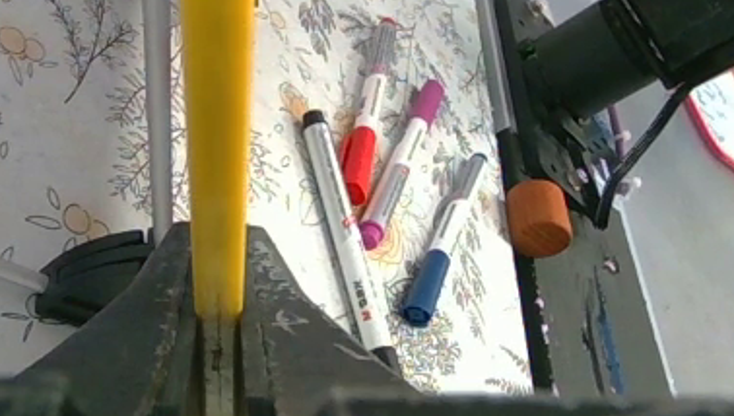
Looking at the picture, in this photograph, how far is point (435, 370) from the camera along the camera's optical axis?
1.115 feet

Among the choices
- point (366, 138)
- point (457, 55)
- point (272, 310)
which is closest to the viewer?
point (272, 310)

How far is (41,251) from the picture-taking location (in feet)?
0.71

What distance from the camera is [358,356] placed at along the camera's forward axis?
0.298 feet

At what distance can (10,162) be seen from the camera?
0.725 ft

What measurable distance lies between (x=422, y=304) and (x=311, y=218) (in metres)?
0.06

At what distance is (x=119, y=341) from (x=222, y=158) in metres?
0.03

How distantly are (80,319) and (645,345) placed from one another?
0.38 meters

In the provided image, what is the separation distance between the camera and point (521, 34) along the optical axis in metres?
0.58

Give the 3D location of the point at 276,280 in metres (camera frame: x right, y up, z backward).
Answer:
(-0.012, -0.010, -0.112)

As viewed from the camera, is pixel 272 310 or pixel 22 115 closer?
pixel 272 310

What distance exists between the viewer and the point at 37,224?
0.22m

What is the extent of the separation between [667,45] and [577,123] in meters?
0.08

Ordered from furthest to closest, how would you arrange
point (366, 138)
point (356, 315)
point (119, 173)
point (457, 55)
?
1. point (457, 55)
2. point (366, 138)
3. point (356, 315)
4. point (119, 173)

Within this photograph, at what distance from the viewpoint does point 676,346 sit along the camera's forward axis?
1.808 feet

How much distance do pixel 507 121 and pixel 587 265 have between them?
9.3cm

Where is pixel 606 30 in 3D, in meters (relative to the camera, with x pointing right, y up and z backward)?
(0.143, 0.109, -0.529)

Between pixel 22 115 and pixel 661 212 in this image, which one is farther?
pixel 661 212

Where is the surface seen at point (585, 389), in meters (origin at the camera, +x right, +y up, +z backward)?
(0.103, -0.087, -0.433)

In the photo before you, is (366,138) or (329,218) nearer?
(329,218)

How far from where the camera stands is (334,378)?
0.269 feet

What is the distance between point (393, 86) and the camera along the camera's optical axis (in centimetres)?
42.9

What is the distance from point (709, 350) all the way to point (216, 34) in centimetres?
59.0
